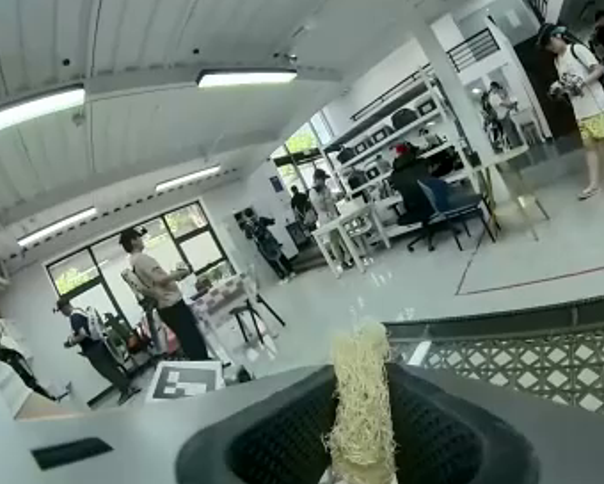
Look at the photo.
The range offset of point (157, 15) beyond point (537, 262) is 0.26 meters.
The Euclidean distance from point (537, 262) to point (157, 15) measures 3.33 meters.
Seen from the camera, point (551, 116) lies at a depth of 3.27 meters.
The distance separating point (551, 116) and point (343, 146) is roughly 3.97 meters.
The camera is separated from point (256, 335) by 3.28 meters.
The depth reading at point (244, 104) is 3.68 meters.
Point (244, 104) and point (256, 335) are 3.14 meters apart.
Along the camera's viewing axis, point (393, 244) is 3.76 meters out.
